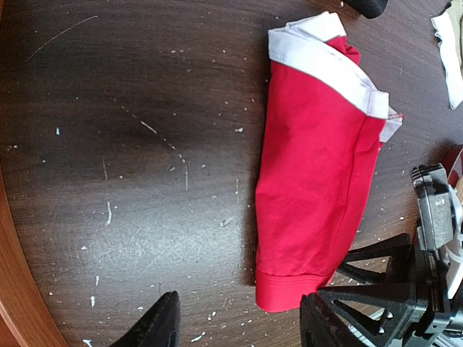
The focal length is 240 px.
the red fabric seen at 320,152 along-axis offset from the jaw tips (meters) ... 0.094
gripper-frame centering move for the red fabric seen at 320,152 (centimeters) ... right: 5.5, then up: 3.6
